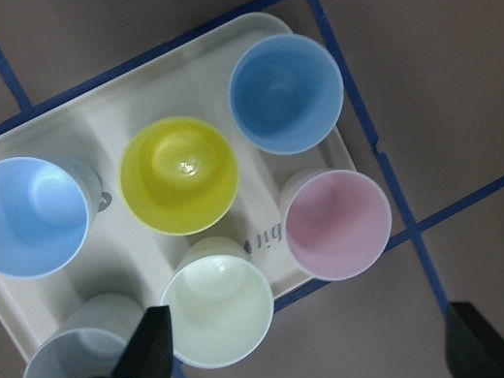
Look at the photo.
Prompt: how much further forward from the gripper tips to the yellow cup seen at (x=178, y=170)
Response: Around 19.7 centimeters.

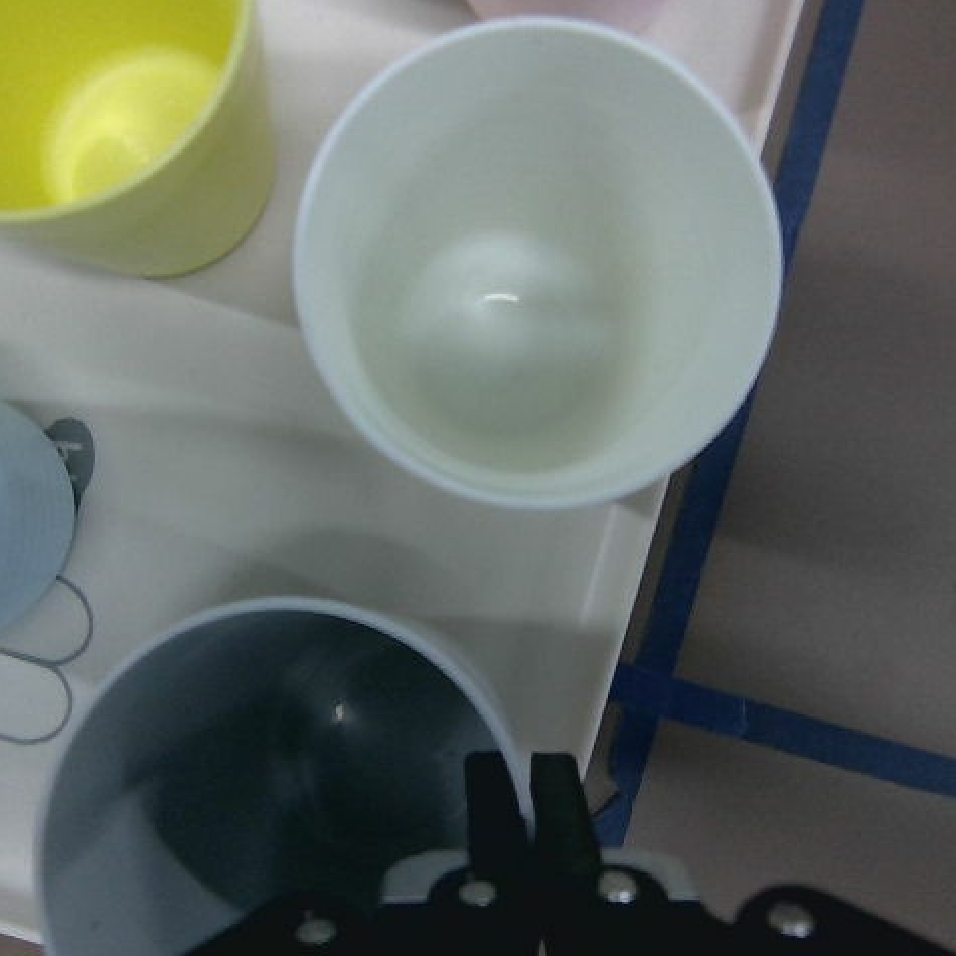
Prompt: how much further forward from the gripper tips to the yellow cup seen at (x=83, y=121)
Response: Around 7.8 centimeters.

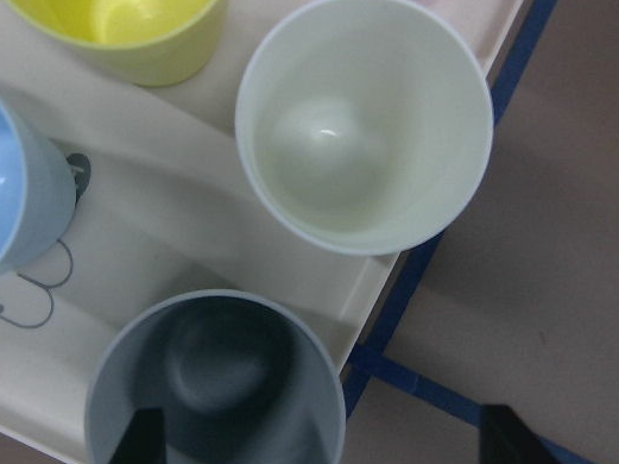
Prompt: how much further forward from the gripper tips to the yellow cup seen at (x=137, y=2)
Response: Around 9.2 centimeters.

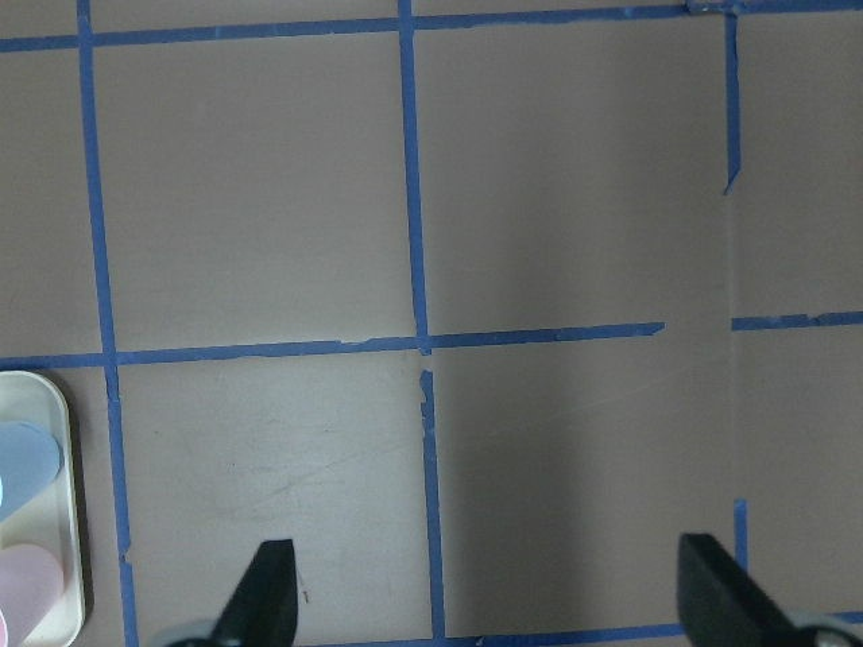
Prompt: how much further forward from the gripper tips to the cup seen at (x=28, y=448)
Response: Around 28.0 centimeters.

